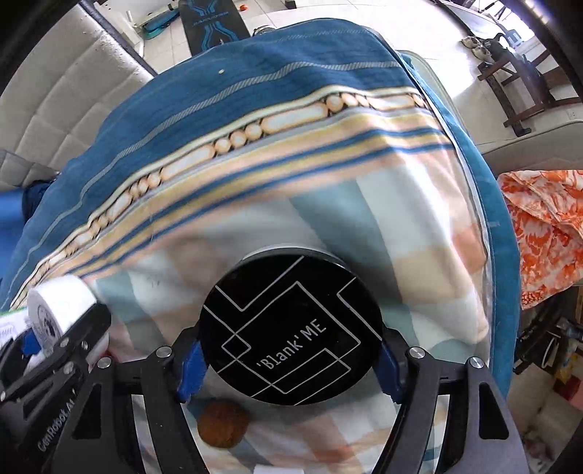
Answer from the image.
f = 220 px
Distance of the spot at [177, 193] from the lens (millimeters)? A rough figure will do. Spell it out.
Answer:
Ninety-four millimetres
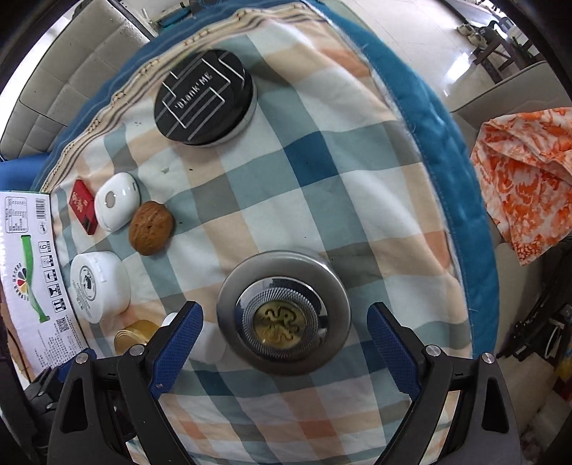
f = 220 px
Distance of the spot at [468, 203] from the lens (millimeters)? A rough figure will do. Spell it out.
Answer:
One hundred eighteen millimetres
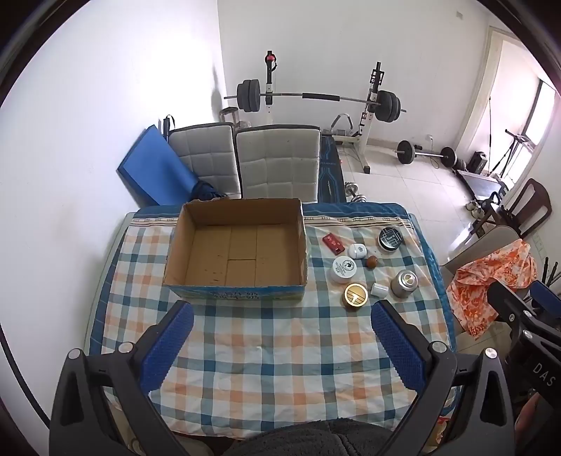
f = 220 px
Distance of the spot at [278, 295] from the lens (millimeters)? A rough figure will do. Spell it out.
Answer:
Four hundred ninety-eight millimetres
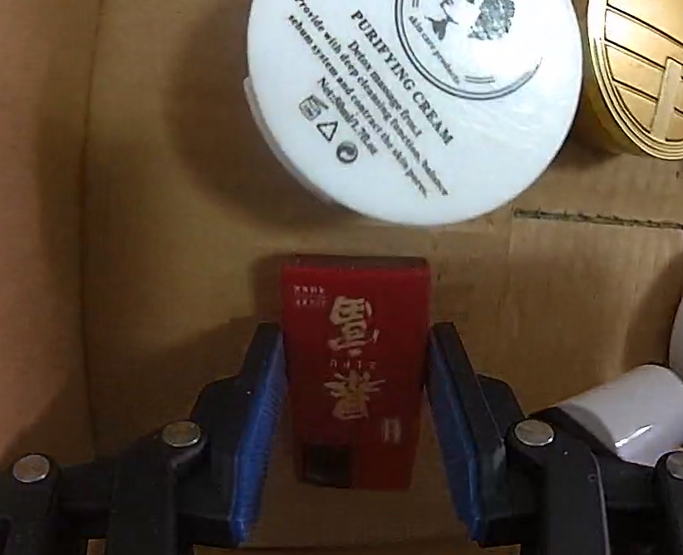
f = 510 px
Distance of the spot at [661, 397] from the lens (millimeters)? A rough figure will do. Spell it out.
Answer:
One hundred seventeen millimetres
